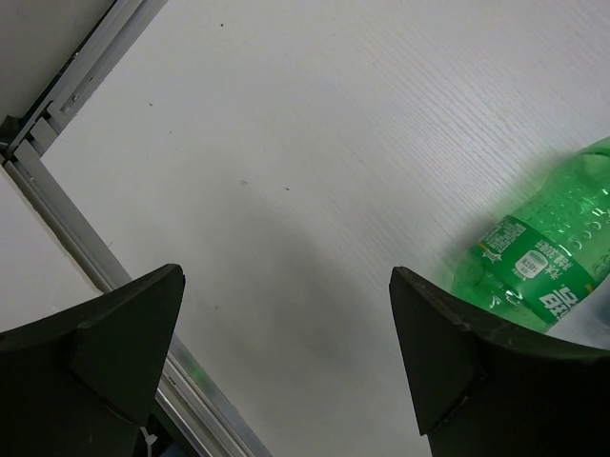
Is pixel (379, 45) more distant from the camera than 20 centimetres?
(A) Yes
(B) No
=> (A) Yes
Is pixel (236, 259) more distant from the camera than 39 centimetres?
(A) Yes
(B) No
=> (B) No
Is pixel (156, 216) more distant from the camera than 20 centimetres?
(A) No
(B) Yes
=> (B) Yes
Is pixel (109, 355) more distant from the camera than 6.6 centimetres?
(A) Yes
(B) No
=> (A) Yes
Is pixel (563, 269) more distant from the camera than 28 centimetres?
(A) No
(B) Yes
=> (A) No
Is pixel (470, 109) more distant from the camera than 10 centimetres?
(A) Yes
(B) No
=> (A) Yes
